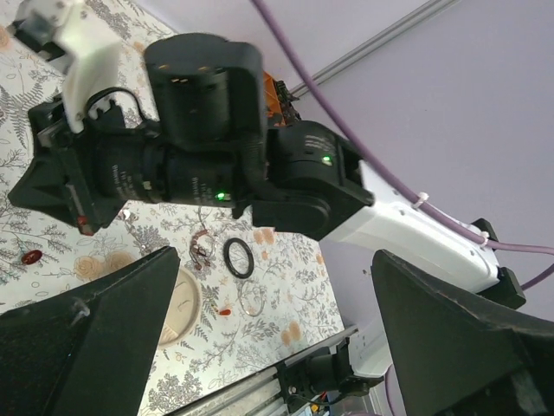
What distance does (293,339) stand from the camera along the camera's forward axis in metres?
0.663

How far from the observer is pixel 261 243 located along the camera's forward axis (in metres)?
0.701

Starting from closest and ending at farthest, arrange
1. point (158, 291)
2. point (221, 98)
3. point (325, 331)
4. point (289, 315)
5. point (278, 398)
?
point (158, 291), point (221, 98), point (278, 398), point (289, 315), point (325, 331)

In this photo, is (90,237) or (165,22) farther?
(165,22)

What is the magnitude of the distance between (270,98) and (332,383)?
0.706 metres

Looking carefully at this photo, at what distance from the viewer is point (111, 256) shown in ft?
1.352

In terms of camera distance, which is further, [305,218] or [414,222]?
[414,222]

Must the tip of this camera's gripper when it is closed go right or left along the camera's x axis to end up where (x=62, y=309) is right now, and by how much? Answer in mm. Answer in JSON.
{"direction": "left", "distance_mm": 47}

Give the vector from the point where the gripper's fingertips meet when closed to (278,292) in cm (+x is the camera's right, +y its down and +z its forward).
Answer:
(0.3, 14.3, 53.4)

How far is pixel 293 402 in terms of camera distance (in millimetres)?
580

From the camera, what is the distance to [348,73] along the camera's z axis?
3.335ft

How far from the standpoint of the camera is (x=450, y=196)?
0.834 metres

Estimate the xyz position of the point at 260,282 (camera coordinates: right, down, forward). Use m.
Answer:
(-0.034, 0.134, 0.646)

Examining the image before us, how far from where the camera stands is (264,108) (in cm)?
21.5

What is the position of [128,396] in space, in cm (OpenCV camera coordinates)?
(-4.7, 5.7, 10.3)

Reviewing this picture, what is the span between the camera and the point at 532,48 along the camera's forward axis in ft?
2.532

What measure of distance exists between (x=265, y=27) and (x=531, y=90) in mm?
641

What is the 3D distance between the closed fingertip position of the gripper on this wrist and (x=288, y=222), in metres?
0.092

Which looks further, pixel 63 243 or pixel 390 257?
pixel 63 243

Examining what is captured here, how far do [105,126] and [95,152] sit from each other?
22 mm

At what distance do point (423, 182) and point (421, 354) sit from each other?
850mm

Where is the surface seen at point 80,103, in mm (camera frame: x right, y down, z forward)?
(-129, -71, 217)

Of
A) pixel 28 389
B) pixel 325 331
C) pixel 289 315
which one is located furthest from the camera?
pixel 325 331

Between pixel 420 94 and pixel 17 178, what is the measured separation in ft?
2.939

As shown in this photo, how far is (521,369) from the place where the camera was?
5.8cm

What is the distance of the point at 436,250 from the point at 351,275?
681 mm

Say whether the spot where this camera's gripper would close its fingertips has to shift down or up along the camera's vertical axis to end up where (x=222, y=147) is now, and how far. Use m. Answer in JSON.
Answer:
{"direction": "up", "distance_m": 0.061}
